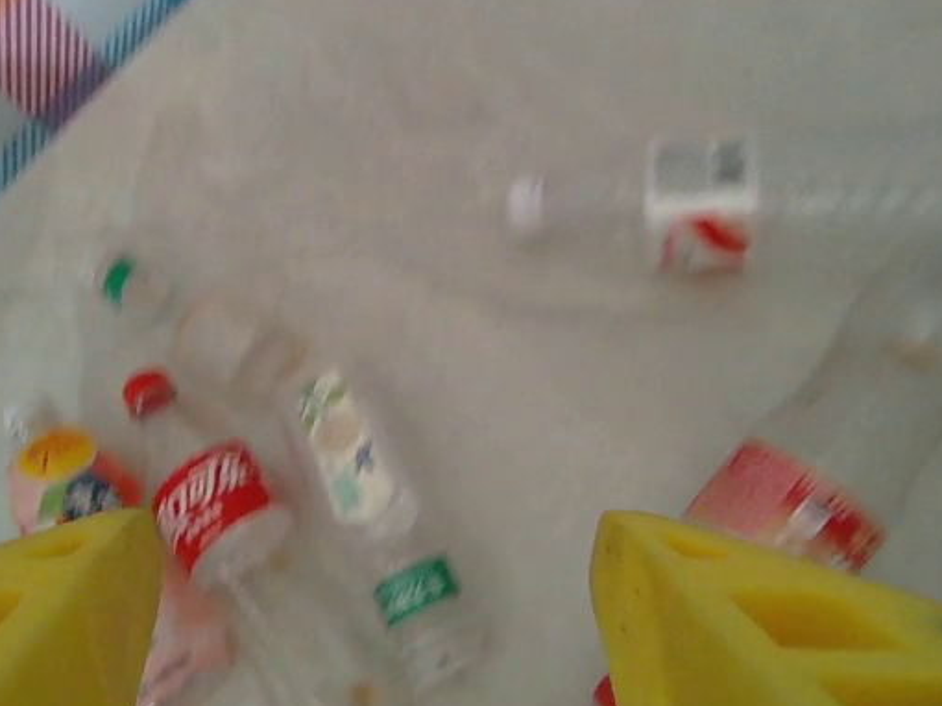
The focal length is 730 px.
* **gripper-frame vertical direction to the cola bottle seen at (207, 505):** down
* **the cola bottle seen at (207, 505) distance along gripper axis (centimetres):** 21
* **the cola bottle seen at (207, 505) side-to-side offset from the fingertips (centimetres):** left by 8
